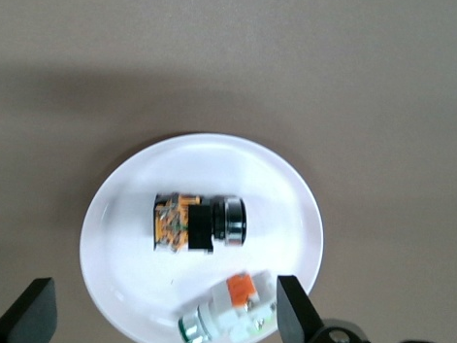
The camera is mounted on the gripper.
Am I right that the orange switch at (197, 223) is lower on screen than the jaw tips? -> No.
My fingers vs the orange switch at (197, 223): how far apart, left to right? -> For the orange switch at (197, 223): 17 mm right.
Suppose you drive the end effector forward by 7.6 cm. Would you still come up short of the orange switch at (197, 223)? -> yes
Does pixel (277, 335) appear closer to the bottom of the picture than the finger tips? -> Yes.
